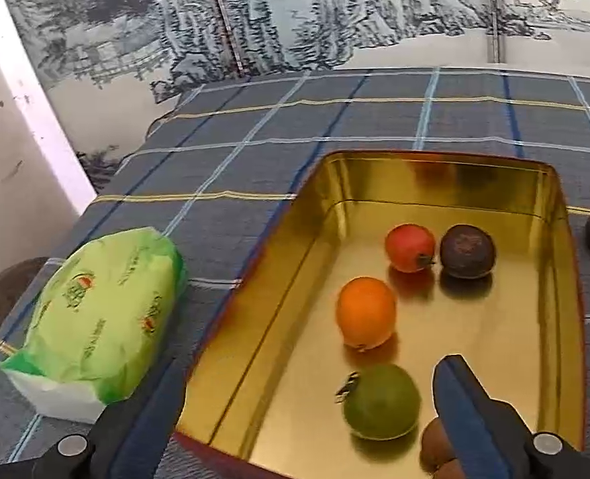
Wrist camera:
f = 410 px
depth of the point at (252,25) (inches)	27.4
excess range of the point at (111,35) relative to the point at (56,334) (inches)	20.1
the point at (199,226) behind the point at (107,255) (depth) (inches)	4.1
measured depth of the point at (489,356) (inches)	8.2
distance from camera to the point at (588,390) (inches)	6.8
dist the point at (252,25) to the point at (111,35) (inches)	11.8
